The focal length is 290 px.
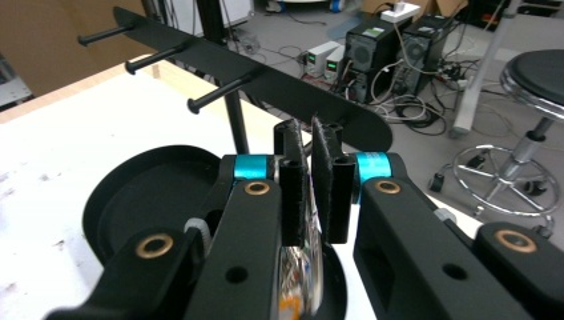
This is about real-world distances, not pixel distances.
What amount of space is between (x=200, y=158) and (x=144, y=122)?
15.4cm

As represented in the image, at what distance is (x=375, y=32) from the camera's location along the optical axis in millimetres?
1338

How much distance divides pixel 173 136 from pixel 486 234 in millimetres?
417

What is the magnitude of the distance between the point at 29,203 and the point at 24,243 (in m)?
0.059

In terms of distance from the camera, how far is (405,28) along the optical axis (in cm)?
143.9

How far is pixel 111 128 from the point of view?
1.445 feet

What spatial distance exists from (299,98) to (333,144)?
66 millimetres

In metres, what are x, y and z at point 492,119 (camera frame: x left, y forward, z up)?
(-1.043, 1.411, 0.203)

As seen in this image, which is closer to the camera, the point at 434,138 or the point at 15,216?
the point at 15,216

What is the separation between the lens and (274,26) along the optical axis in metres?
2.344

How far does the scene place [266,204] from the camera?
69 mm

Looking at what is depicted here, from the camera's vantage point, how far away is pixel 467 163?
115.7cm

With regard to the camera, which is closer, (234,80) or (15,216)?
(234,80)

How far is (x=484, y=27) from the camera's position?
6.976 ft

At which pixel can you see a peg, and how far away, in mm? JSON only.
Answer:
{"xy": [220, 95], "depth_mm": 159}

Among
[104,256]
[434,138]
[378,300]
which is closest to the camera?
[378,300]

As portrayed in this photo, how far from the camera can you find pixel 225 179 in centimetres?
9.1

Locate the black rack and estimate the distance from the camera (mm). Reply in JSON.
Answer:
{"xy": [266, 80], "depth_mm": 165}

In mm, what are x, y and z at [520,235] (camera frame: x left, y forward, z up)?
(-50, 60, -16)
